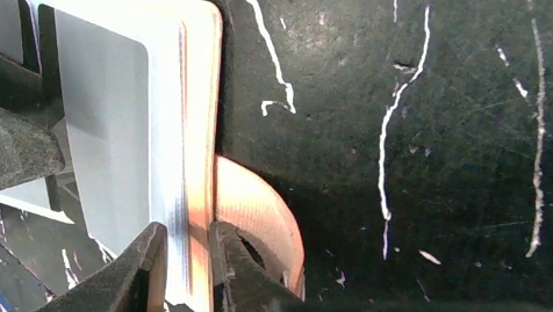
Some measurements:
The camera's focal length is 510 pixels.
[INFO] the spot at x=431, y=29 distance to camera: 0.093 m
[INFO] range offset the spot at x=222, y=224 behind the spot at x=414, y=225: 0.029 m
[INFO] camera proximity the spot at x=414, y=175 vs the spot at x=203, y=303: the spot at x=414, y=175
